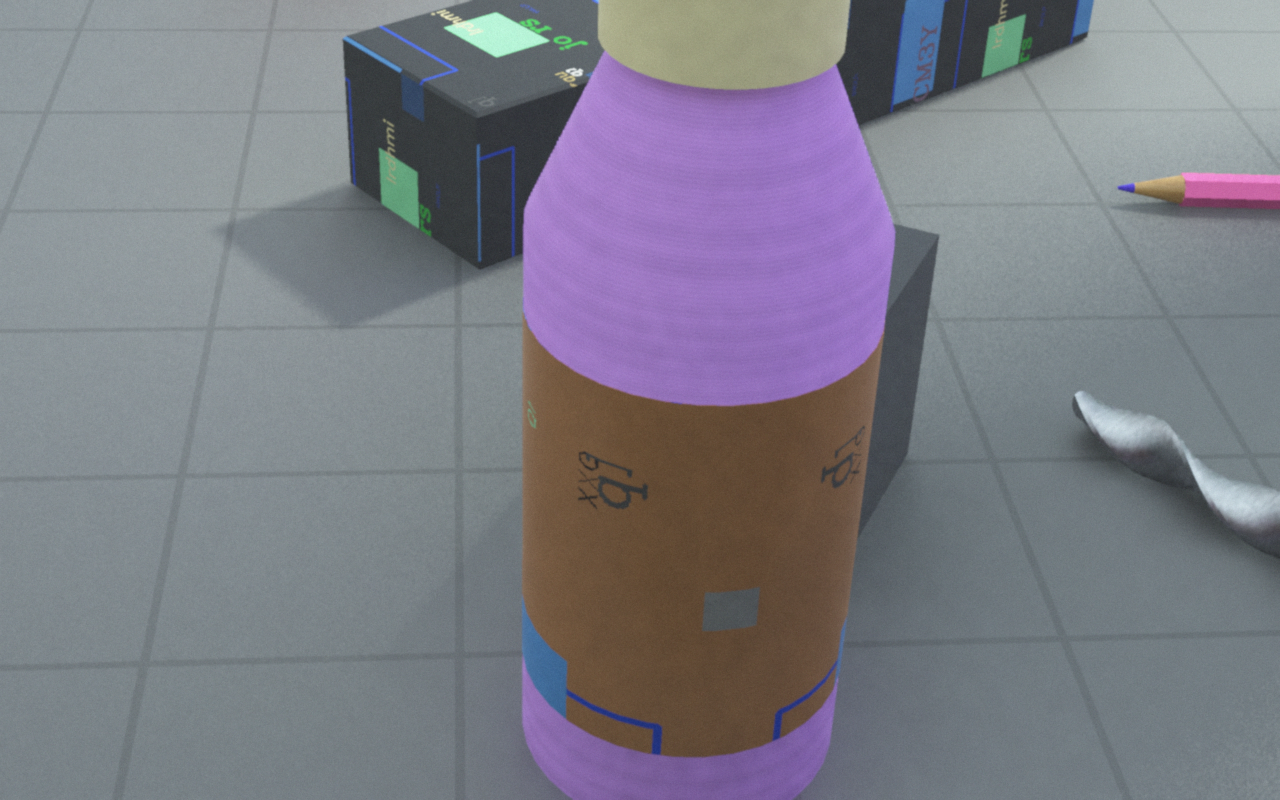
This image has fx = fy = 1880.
Can you estimate how far the spot at pixel column 791, row 729 is from the spot at pixel column 918, row 365, in centimeters? Reply in plain English.
It comes to 9.3 cm.

Looking at this photo, what's the depth of the spot at pixel column 918, row 365, in centimeters? Reply in plain English.
Looks like 33.8 cm.

How far is the spot at pixel column 681, row 620 located from the spot at pixel column 851, row 204, in centimeters? Reply in plain English.
That's roughly 6.0 cm.

The spot at pixel column 632, row 31: less than 35 cm from camera? Answer yes or no.
yes

The spot at pixel column 995, row 725 closer than 10 cm to the lens? Answer yes or no.
no

camera to the spot at pixel column 851, row 204 distance pls
Give it in centimeters. Reply in plain English.
It's about 22.8 cm away.

